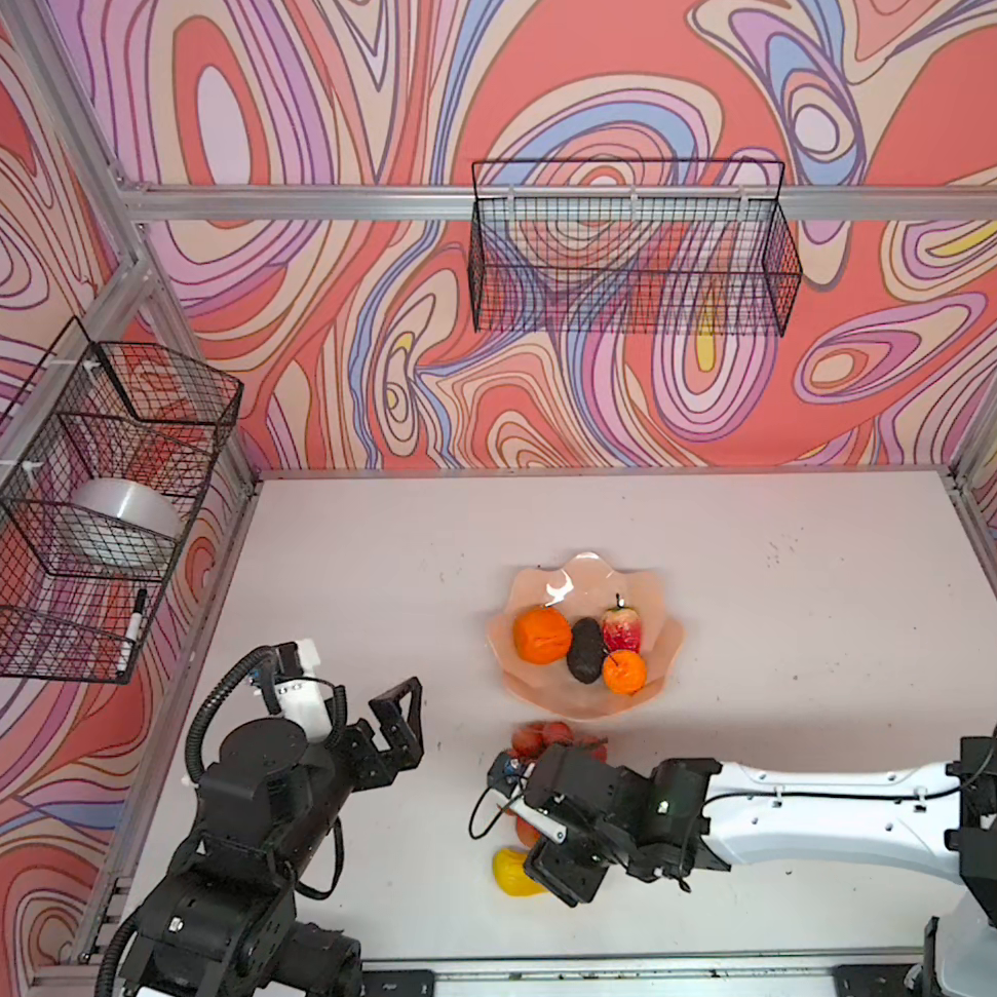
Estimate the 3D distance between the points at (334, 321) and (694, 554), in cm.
62.2
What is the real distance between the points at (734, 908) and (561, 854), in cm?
24.4
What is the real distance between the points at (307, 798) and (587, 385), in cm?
78.4
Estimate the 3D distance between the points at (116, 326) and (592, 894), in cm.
81.1
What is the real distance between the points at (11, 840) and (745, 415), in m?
1.075
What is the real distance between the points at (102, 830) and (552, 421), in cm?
81.2
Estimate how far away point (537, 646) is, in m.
0.944
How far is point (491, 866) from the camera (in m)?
0.815
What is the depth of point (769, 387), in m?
1.167
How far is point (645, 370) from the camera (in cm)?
114.1
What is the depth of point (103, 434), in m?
0.773
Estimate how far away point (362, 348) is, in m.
1.104
